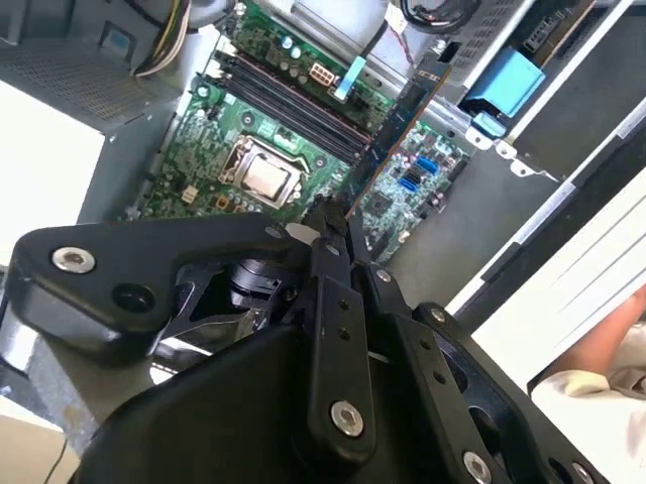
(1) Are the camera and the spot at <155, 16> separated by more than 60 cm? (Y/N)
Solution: N
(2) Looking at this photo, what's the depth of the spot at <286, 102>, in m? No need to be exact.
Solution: Around 0.34 m.
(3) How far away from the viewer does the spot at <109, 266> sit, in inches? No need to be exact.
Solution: Its depth is about 3 in.
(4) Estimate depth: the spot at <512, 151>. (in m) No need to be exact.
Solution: 0.23 m from the camera.
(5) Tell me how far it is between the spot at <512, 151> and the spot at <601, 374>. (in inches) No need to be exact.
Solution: About 29 in apart.
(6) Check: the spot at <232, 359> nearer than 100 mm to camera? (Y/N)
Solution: Y
